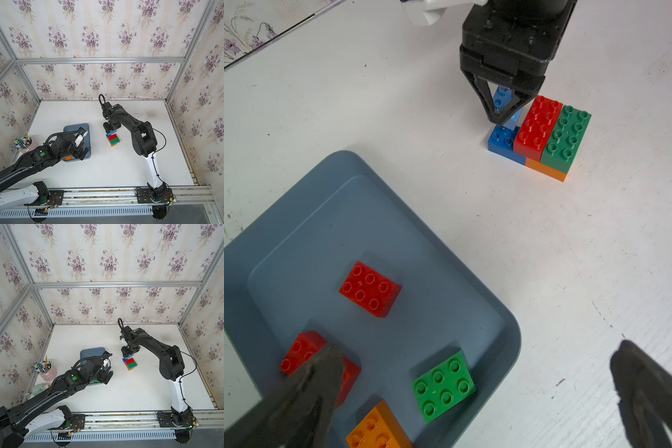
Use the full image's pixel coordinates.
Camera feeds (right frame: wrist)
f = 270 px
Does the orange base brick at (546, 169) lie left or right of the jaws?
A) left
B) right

B

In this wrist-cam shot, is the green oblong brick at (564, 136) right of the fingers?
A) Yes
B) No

A

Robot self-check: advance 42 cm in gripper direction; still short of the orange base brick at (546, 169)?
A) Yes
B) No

B

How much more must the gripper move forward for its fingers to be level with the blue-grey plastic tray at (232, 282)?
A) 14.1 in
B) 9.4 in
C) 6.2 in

C

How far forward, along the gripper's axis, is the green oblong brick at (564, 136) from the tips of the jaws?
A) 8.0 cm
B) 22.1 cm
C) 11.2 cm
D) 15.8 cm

B

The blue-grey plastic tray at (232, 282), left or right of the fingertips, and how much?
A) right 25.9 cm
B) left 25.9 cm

B

